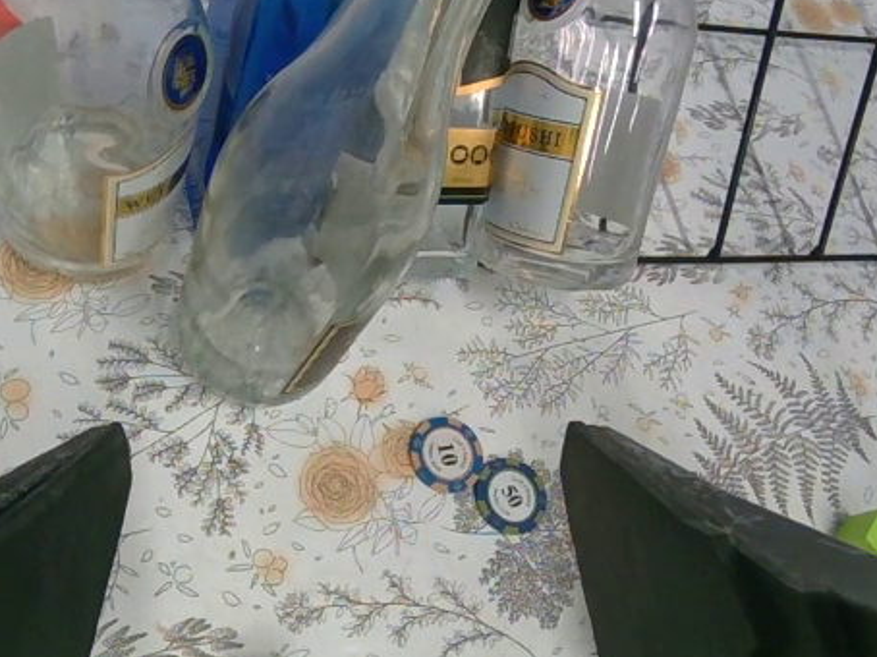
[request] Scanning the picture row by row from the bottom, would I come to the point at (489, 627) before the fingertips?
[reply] Yes.
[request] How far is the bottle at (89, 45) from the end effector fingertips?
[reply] Around 0.199 m, I'd say.
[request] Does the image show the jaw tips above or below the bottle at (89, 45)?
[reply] The jaw tips appear below the bottle at (89, 45) in the image.
